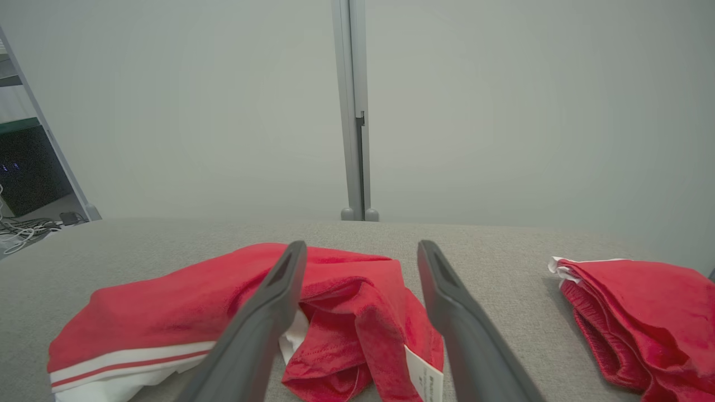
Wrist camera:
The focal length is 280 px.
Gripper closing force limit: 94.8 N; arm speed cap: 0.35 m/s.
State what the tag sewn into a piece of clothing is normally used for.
It normally gives information such as the size, material and washing instructions.

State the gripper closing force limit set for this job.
The gripper closing force limit is 94.8 N.

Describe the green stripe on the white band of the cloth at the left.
The stripe is red, not green.

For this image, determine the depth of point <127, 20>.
65.8 cm

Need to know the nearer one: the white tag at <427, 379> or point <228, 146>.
The white tag at <427, 379>

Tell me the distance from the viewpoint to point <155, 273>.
35.1 cm

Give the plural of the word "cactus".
Cacti or cactuses

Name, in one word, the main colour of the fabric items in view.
Red

